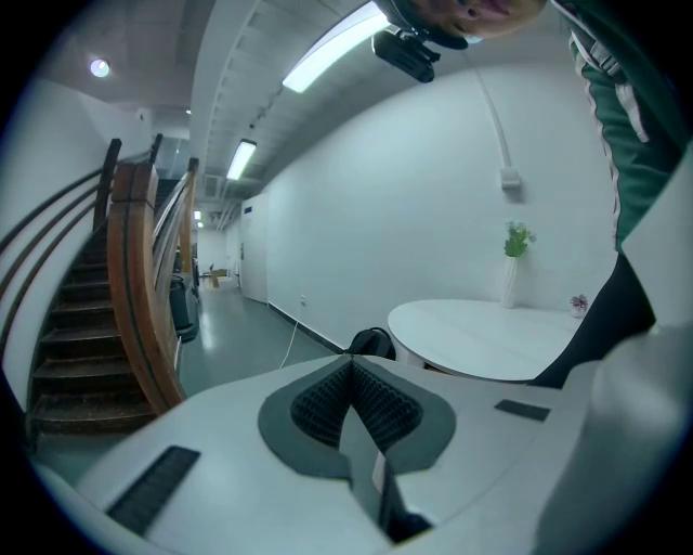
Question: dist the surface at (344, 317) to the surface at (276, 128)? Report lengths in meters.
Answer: Roughly 2.44 m in a straight line.

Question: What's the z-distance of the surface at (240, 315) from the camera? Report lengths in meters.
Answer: It's 2.20 m away.

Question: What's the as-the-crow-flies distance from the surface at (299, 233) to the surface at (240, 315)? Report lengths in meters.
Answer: approx 1.60 m

